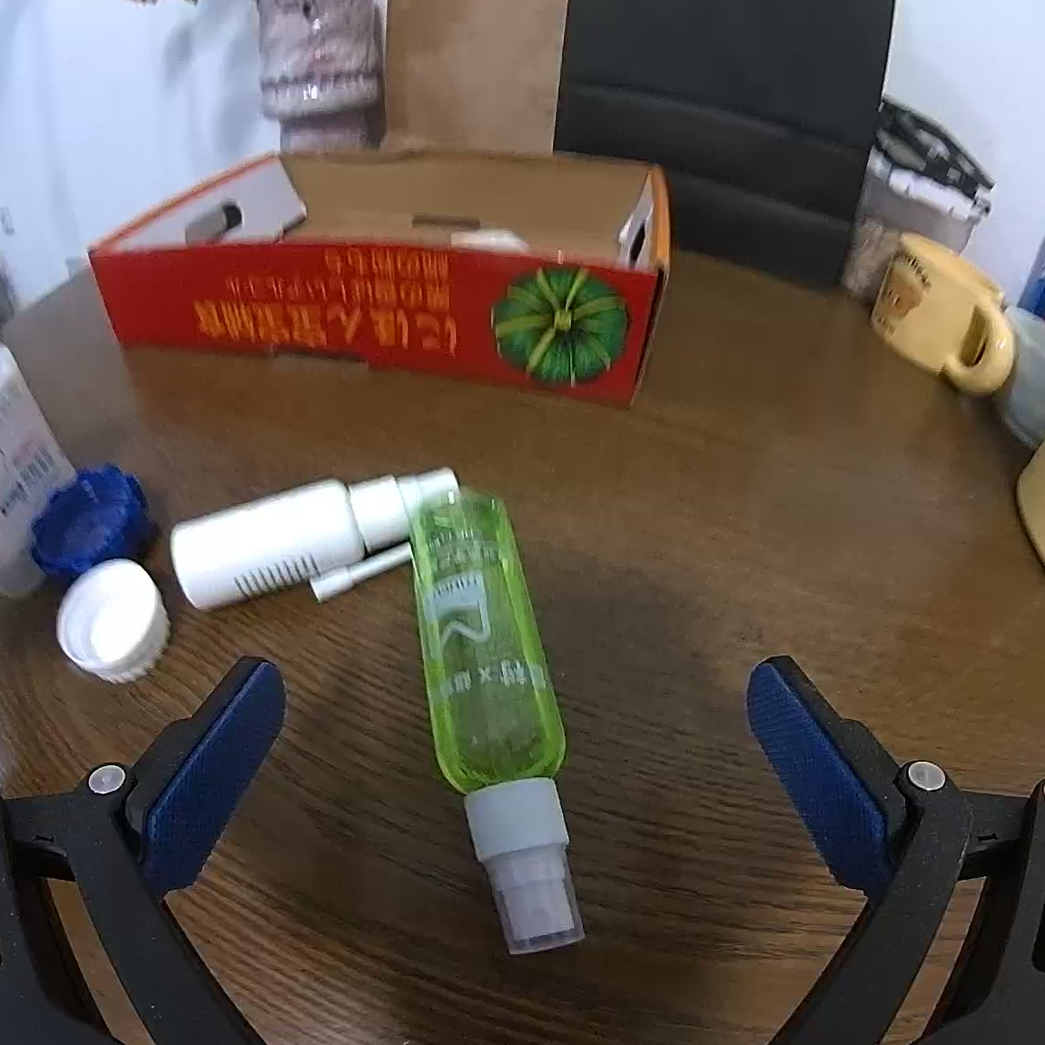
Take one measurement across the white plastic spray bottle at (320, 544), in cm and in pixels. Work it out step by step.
Physical span ≈ 3.5 cm
Edges: (303, 486), (335, 592)
Span in pixels = √((335 - 303)² + (592 - 486)²) = 111 px
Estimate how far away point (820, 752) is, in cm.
7.5
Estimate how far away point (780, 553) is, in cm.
19.3
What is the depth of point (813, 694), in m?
0.09
